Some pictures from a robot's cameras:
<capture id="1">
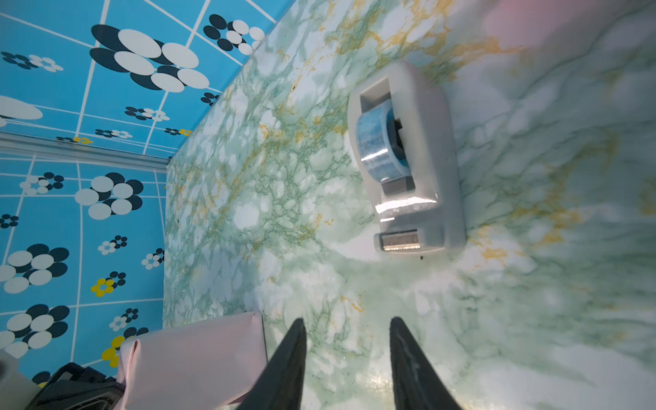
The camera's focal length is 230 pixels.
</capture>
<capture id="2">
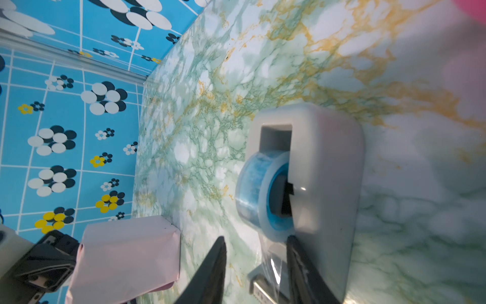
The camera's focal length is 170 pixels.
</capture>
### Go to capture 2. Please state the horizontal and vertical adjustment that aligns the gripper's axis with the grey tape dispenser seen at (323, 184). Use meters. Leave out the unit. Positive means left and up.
[-0.032, 0.038]

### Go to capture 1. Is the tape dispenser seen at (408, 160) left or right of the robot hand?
right

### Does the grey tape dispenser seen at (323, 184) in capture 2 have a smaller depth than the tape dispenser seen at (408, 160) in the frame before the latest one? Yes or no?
Yes

